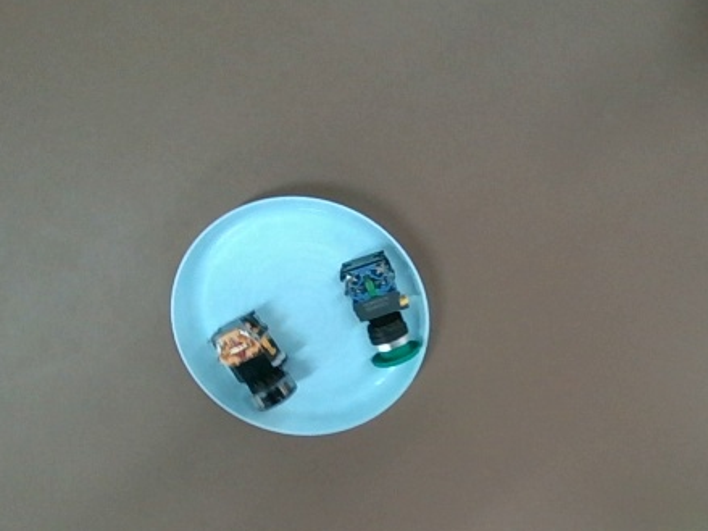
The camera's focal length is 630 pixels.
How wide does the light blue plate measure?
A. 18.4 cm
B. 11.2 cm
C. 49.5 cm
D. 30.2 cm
A
